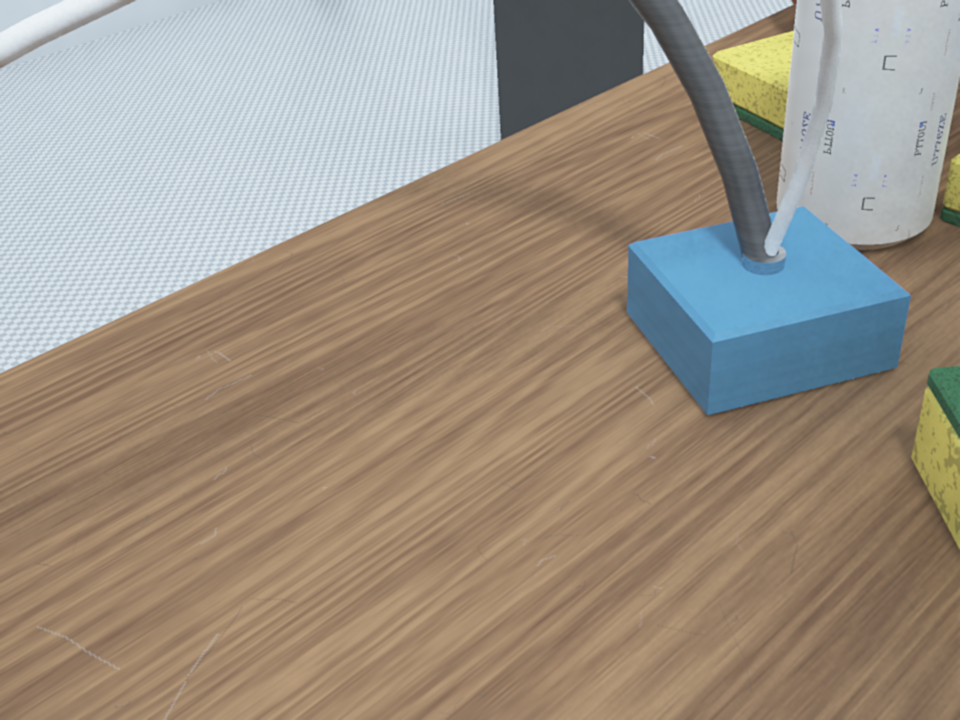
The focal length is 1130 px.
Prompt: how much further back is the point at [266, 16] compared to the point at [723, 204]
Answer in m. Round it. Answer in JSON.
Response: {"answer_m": 3.0}

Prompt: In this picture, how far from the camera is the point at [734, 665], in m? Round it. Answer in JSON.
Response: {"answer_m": 0.3}

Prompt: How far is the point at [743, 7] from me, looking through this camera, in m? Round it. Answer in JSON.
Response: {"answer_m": 3.3}

